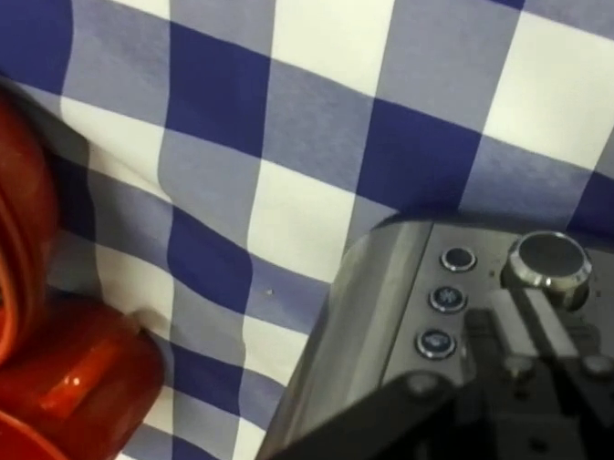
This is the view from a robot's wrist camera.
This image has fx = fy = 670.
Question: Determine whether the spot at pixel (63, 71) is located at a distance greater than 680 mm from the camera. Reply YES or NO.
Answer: NO

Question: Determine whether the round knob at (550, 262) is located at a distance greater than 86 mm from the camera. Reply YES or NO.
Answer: YES

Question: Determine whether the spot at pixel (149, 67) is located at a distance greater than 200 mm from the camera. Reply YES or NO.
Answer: YES

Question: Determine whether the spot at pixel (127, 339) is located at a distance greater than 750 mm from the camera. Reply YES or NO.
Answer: NO

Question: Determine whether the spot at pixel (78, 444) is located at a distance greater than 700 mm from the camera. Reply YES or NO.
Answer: NO

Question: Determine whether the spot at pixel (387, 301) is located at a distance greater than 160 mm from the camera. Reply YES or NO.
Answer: YES

